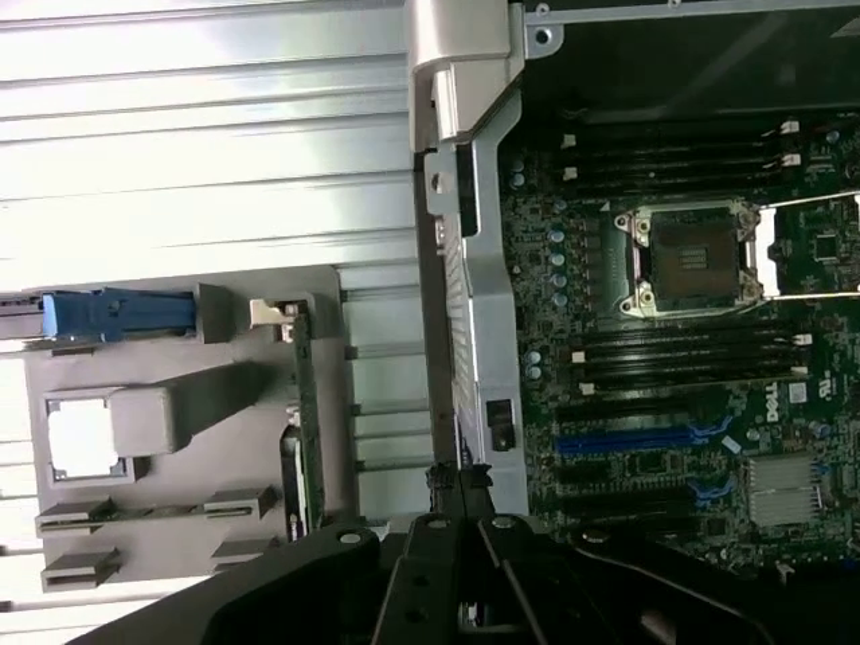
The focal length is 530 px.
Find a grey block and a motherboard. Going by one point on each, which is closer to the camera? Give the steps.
Grey block: at (156, 417), depth ≈ 22.0 cm
Motherboard: at (681, 255), depth ≈ 34.6 cm
Depths: 22.0 < 34.6
Closer: grey block
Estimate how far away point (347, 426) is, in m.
0.36
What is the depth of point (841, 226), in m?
0.35
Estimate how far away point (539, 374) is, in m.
0.34
